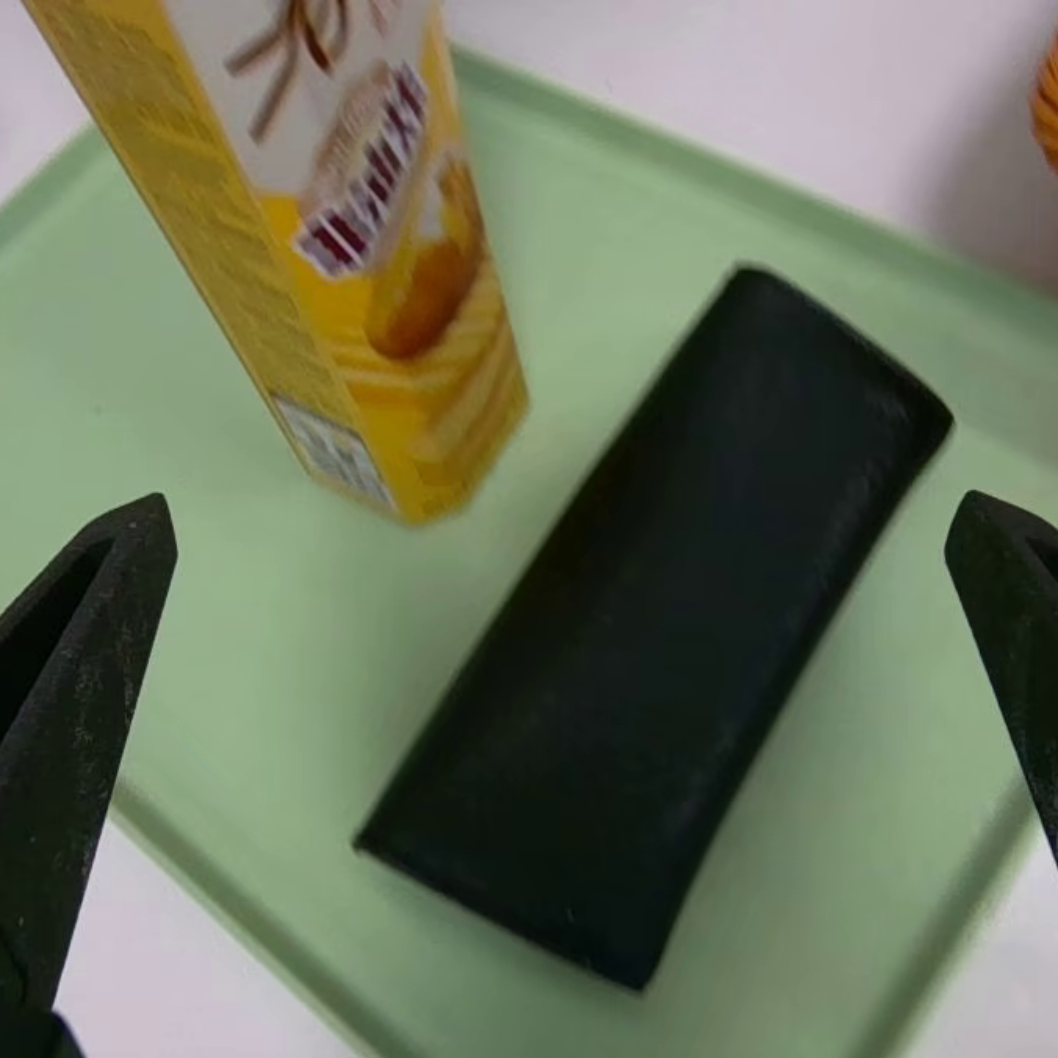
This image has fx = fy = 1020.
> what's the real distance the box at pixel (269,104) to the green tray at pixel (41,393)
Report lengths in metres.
~0.206 m
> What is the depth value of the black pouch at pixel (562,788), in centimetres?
~22.2 cm
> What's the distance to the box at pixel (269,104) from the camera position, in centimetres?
~16.7 cm
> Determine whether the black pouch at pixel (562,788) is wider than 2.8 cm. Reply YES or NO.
YES
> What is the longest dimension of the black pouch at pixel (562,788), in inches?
~6.7 in
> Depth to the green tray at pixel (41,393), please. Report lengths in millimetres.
~339 mm
